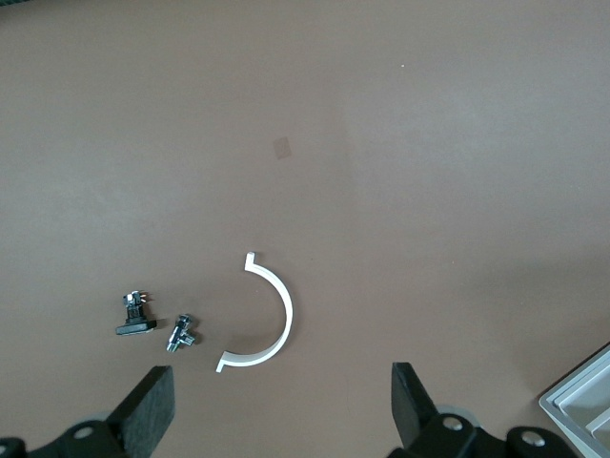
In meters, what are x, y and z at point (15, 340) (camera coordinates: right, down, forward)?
(-0.481, 0.176, 0.603)

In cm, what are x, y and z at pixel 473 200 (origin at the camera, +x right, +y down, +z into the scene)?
(24.9, -4.9, 55.4)

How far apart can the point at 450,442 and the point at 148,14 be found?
646 mm

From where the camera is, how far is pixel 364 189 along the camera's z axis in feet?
1.832

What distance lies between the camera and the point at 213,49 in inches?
21.42

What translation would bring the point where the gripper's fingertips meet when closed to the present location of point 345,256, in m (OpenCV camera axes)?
(0.068, -0.027, 0.406)

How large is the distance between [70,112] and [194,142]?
0.653 ft

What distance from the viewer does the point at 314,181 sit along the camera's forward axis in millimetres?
560

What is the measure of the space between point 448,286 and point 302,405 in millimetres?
301

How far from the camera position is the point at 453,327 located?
0.576m

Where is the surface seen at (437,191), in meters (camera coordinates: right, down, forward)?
(0.196, -0.063, 0.555)

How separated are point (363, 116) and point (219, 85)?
220mm

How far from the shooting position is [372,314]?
57.8cm

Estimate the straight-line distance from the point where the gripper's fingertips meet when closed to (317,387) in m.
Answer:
0.469

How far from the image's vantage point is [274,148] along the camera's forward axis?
0.556 meters

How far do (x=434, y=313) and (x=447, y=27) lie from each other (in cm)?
42.5

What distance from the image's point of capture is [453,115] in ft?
1.778

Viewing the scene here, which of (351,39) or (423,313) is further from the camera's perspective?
(423,313)

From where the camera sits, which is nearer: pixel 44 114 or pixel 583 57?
pixel 583 57

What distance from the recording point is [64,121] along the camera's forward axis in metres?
0.563

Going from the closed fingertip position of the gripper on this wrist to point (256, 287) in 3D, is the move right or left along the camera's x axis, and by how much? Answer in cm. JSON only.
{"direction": "left", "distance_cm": 7.0}

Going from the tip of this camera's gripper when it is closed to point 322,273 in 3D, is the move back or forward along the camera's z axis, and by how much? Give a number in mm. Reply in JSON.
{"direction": "forward", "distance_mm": 410}

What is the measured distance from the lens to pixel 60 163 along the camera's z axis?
571 mm

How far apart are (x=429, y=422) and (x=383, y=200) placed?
468 millimetres
